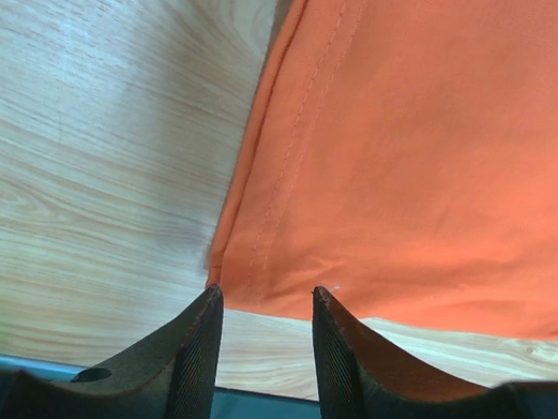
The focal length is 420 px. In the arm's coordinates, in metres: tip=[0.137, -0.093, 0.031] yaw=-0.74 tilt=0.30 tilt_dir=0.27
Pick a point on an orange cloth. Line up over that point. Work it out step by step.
Orange cloth: at (420, 173)
Where the gripper would land: (257, 257)
Gap right in the picture: about 0.063 m
Gap up in the picture: about 0.033 m
Picture right, in the arm's axes = (cos(yaw), sin(yaw)) = (cos(-0.74), sin(-0.74)) = (0.738, -0.674)
Picture up, in the arm's axes = (-sin(yaw), cos(yaw)) = (0.674, 0.738)
Move = gap right * picture right + gap up * picture up = 0.063 * (0.738, -0.674) + 0.033 * (0.674, 0.738) = (0.069, -0.018) m
Goal = tip + move = (0.137, -0.093) + (0.069, -0.018) = (0.206, -0.111) m
Length of the move = sqrt(0.069^2 + (-0.018)^2) = 0.071 m
Lined up before the move (within 0.02 m)? 0.071 >= 0.02, so no
